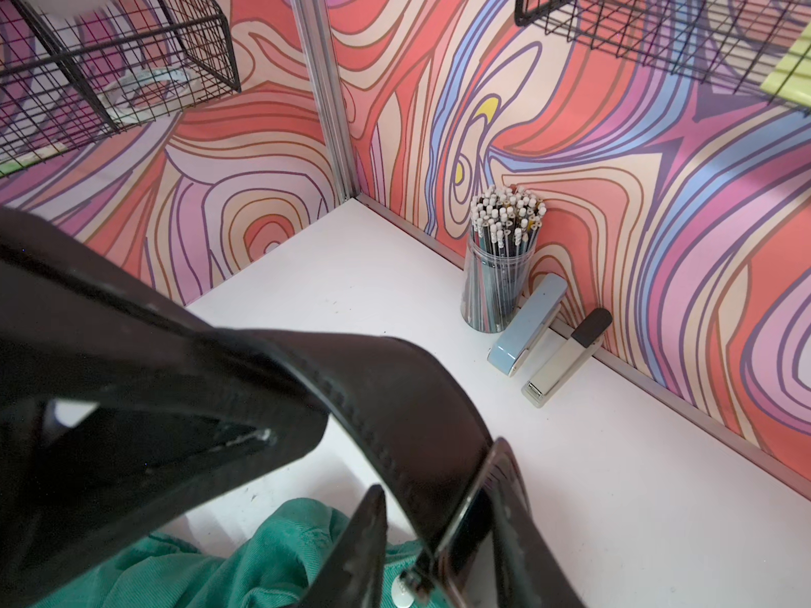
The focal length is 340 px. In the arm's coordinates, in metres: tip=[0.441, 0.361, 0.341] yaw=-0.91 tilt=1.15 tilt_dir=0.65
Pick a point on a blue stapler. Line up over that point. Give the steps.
Blue stapler: at (538, 311)
Where the gripper would land: (444, 500)
Error right in the picture ≈ 0.138 m
Error up in the picture ≈ 0.275 m
Picture right, in the arm's axes = (cos(yaw), sin(yaw)) = (cos(-0.91), sin(-0.91)) = (0.614, -0.790)
Picture up, in the arm's axes = (-sin(yaw), cos(yaw)) = (0.790, 0.614)
Move = error right · picture right + error up · picture up = 0.138 · (0.614, -0.790) + 0.275 · (0.790, 0.614) = (0.302, 0.060) m
New position = tip + move = (0.441, 0.361) + (0.302, 0.060) = (0.743, 0.421) m
Length of the move = √(0.302² + 0.060²) = 0.308 m
Already lined up (within 0.02 m)? 0.308 ≥ 0.02, so no
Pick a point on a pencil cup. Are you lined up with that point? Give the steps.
Pencil cup: at (495, 272)
Where the gripper would land: (444, 500)
Error right in the picture ≈ 0.069 m
Error up in the picture ≈ 0.282 m
Picture right, in the arm's axes = (cos(yaw), sin(yaw)) = (cos(-0.91), sin(-0.91)) = (0.614, -0.790)
Picture up, in the arm's axes = (-sin(yaw), cos(yaw)) = (0.790, 0.614)
Move = error right · picture right + error up · picture up = 0.069 · (0.614, -0.790) + 0.282 · (0.790, 0.614) = (0.265, 0.119) m
New position = tip + move = (0.441, 0.361) + (0.265, 0.119) = (0.706, 0.480) m
Length of the move = √(0.265² + 0.119²) = 0.290 m
Lined up (within 0.02 m)? 0.290 ≥ 0.02, so no
